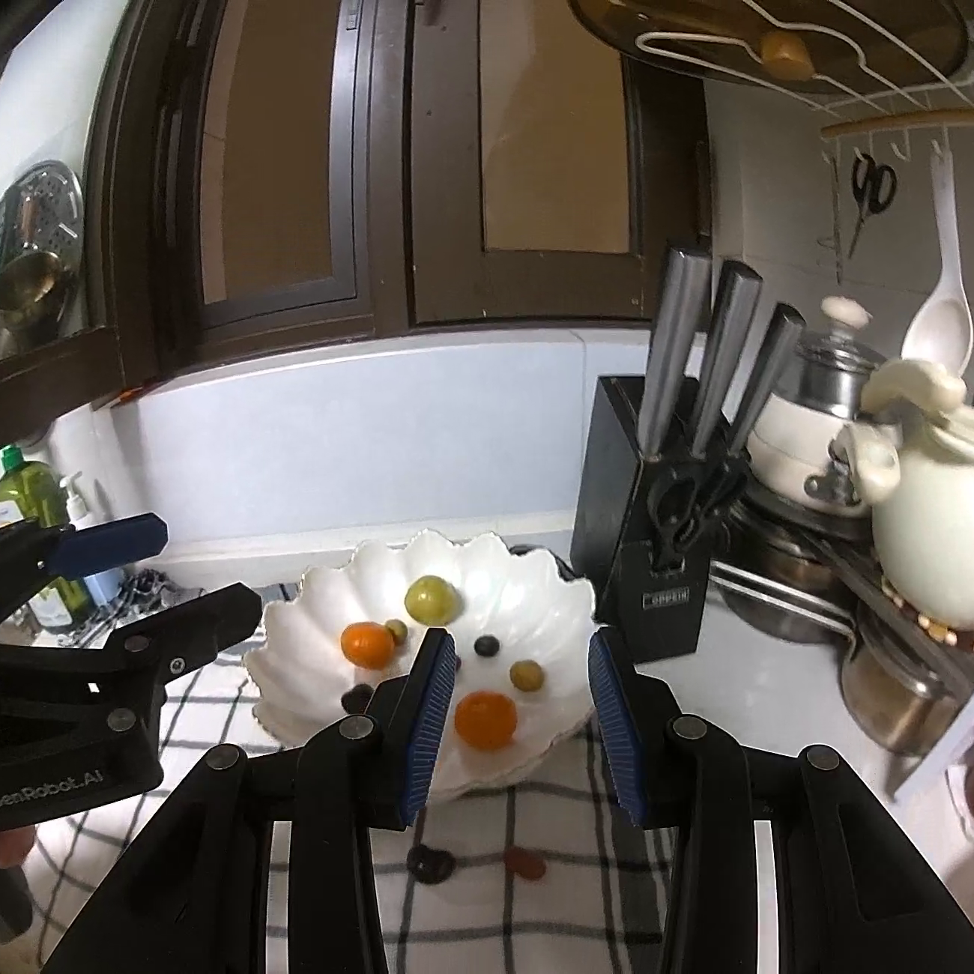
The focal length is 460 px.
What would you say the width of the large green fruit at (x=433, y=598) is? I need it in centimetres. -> 5 centimetres
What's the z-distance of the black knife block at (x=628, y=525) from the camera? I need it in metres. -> 0.33 metres
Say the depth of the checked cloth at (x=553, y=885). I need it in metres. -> 0.21 metres
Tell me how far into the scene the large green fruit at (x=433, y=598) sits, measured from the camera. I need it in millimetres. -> 406 millimetres
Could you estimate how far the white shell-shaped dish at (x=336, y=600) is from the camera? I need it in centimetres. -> 41 centimetres
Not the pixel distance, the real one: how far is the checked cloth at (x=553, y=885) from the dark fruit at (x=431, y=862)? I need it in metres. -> 0.08 metres
